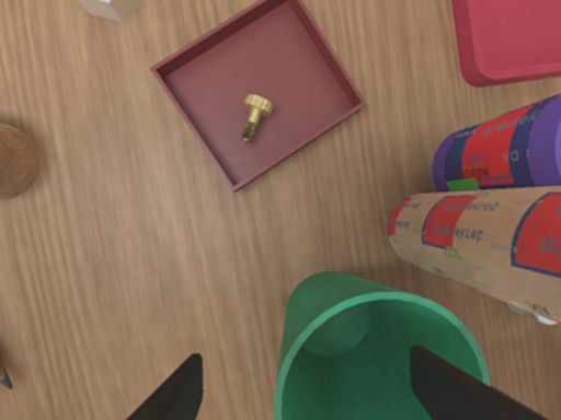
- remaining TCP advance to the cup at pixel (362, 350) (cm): 10
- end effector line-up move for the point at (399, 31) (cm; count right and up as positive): [8, 19]
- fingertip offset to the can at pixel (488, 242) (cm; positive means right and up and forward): [8, 4, 2]
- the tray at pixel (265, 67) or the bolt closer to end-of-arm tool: bolt
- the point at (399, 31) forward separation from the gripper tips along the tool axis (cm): 11
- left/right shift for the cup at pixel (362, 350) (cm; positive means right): 5
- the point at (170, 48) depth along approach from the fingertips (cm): 10
